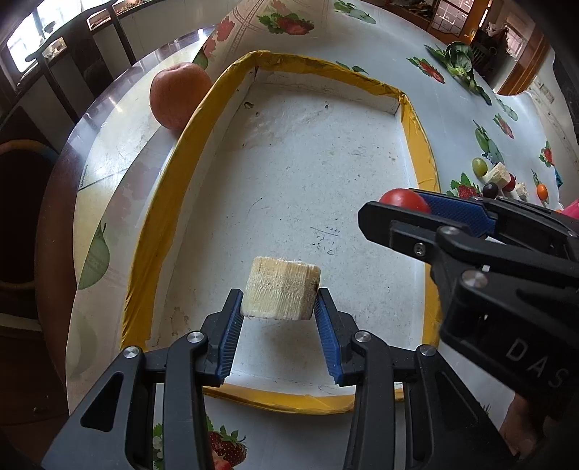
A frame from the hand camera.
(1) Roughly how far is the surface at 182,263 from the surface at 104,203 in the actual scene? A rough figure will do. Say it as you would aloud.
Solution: Six inches
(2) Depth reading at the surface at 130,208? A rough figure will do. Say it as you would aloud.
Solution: Six inches
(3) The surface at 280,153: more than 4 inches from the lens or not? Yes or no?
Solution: Yes
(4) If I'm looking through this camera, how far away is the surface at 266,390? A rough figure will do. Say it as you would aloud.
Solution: Four inches
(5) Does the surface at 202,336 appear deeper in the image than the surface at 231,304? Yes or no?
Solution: No
